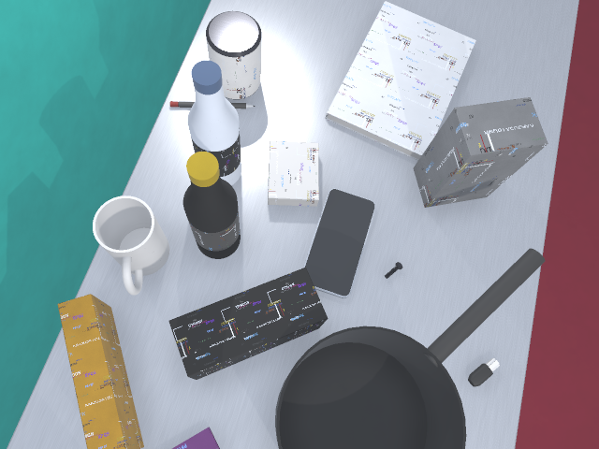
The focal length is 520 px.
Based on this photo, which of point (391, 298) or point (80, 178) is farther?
point (80, 178)

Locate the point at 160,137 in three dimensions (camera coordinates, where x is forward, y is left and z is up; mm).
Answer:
(748, 201, 125)

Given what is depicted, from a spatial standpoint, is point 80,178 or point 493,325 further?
point 80,178

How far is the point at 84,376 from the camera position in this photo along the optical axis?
0.55 metres

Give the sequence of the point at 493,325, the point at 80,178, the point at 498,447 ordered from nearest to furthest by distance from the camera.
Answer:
1. the point at 498,447
2. the point at 493,325
3. the point at 80,178

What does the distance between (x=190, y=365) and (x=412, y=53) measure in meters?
0.57

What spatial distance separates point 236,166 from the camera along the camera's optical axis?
27.29 inches

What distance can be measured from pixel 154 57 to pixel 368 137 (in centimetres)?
57.8

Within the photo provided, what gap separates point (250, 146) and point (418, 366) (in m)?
0.38

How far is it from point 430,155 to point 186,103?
0.36 m

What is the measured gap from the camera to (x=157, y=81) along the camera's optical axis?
1169mm

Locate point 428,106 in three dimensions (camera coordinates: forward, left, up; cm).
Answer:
(78.2, -19.5, 17.9)

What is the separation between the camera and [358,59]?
799mm

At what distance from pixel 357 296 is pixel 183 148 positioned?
325 millimetres

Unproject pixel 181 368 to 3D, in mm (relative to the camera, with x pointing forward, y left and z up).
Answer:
(649, 149, -180)

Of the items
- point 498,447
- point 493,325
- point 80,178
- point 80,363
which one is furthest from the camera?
point 80,178

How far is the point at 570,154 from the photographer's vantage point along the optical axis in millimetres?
1823

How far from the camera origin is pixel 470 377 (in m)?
0.67

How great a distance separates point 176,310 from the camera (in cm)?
67.1

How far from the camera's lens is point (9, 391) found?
36.50 inches

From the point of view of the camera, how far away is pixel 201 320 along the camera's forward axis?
0.58 meters

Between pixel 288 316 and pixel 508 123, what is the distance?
0.34 metres
